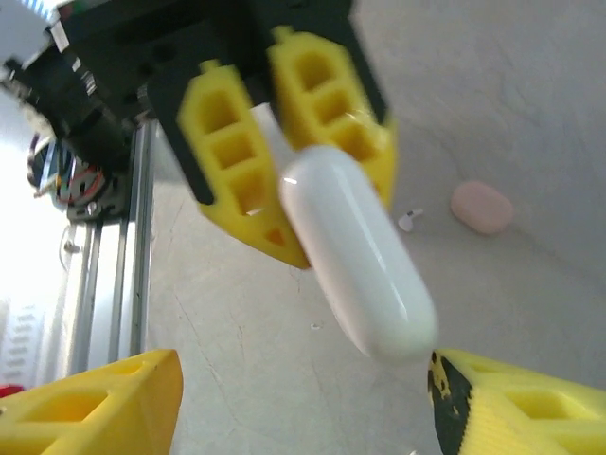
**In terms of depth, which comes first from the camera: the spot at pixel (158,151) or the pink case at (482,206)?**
pink case at (482,206)

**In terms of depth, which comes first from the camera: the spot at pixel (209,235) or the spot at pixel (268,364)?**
spot at pixel (268,364)

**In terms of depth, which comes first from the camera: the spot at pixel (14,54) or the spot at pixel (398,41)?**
spot at pixel (14,54)

